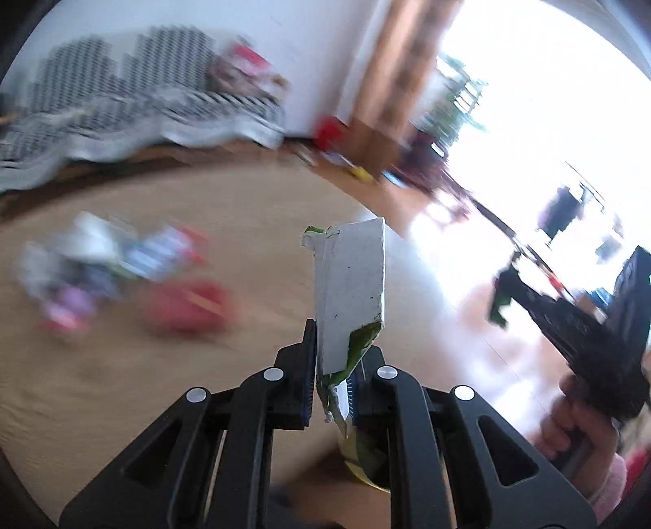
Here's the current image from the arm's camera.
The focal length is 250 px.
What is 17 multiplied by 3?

51

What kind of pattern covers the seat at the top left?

A dark and white geometric pattern

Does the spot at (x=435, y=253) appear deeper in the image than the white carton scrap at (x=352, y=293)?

yes

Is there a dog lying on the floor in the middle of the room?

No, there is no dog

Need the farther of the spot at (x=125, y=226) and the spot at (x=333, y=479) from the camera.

the spot at (x=125, y=226)

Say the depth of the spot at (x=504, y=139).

2.2 m

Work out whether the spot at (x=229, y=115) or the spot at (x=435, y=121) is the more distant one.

the spot at (x=435, y=121)

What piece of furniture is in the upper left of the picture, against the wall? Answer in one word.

Sofa

